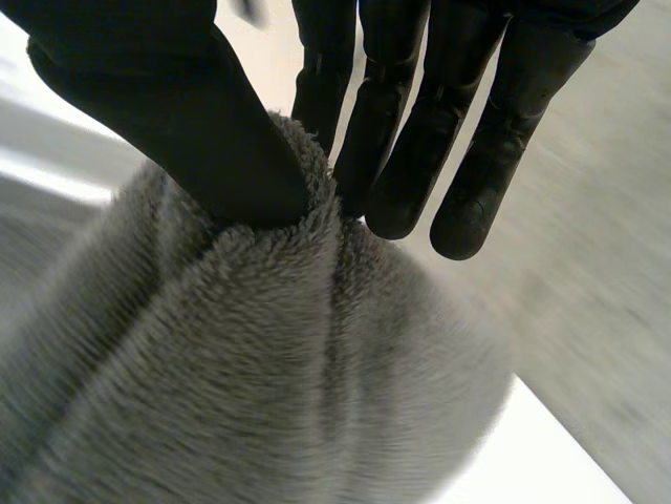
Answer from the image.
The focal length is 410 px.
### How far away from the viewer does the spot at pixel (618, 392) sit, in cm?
51.9 centimetres

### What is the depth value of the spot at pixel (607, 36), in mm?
575 millimetres

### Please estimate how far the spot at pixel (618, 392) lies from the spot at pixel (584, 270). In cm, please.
15.9 centimetres

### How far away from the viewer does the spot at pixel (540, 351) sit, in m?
0.580 metres

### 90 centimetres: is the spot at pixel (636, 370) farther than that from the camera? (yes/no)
no

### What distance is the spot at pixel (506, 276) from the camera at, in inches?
24.5 inches

